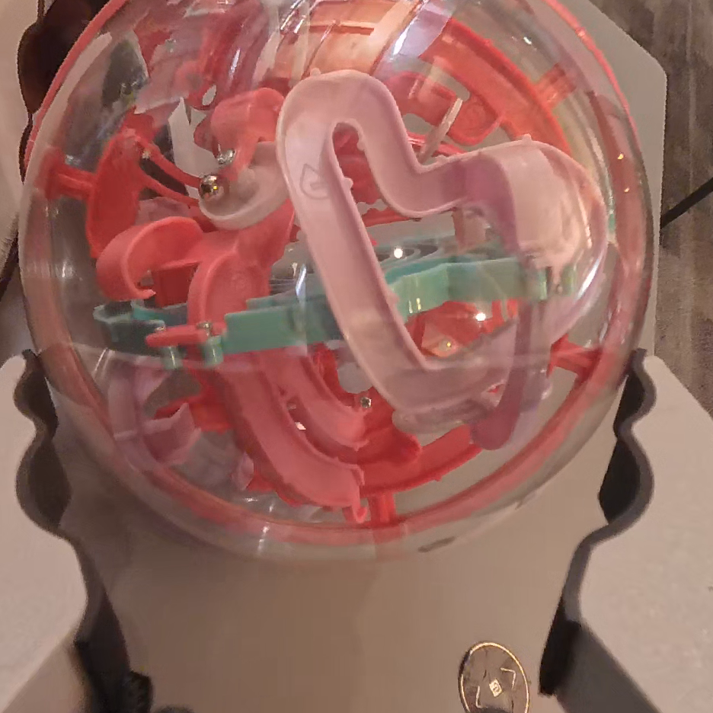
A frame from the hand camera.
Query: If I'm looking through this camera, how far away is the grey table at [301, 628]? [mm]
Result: 213 mm.
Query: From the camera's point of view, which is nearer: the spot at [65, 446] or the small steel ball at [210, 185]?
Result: The small steel ball at [210, 185].
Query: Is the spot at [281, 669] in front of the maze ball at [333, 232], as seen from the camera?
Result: No.
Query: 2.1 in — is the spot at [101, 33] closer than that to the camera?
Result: No.
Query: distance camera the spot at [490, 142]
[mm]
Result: 122 mm.
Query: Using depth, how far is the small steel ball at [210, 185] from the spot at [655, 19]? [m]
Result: 3.832 m.
